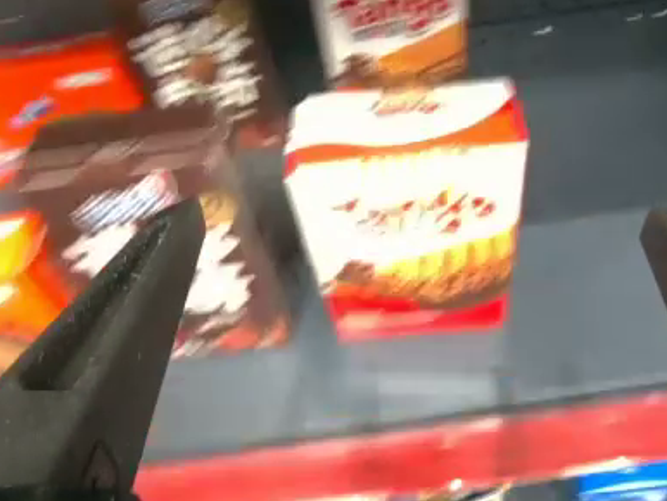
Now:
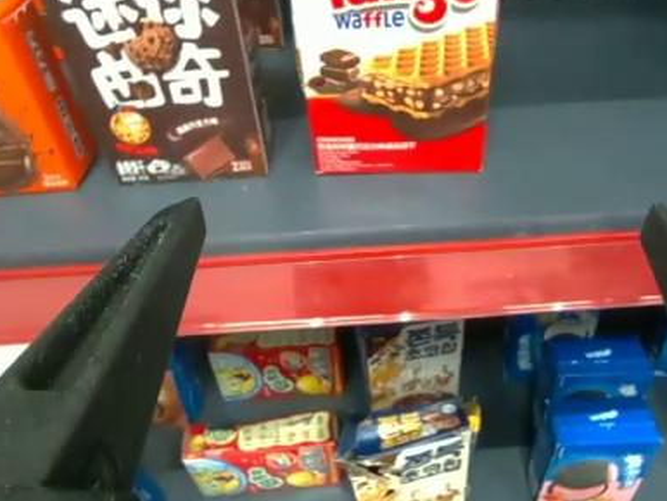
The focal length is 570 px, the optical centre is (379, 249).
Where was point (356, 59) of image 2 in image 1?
[375, 264]
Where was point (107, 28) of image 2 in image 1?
hidden
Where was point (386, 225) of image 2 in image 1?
[414, 408]
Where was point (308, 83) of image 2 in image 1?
[325, 285]
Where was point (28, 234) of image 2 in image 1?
hidden
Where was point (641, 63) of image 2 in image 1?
[659, 146]
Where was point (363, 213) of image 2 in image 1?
[391, 392]
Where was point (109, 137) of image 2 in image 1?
hidden
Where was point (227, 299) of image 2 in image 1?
[269, 487]
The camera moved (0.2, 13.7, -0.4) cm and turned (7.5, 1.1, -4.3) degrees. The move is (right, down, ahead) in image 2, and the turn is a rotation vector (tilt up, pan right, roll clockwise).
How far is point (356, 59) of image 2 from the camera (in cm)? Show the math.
In image 1: (375, 264)
Lens distortion: small
Without the rotation = (375, 264) rotated by (-7.5, -1.1, 4.3) degrees = (360, 339)
Shift in y = 339 - 59 = 280 px
Pixels from centre = 339 - 249 = 90 px
Depth = (focal length * move down - pixels from centre * move ahead) / shift = (570 * 13.7 - 90 * (-0.4)) / 280 = (7809 - (-36)) / 280 = 7845 / 280 = 28.0 cm
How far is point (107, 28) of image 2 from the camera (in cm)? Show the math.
In image 1: hidden, so can't triangulate
Depth by eye ~ 26.3 cm
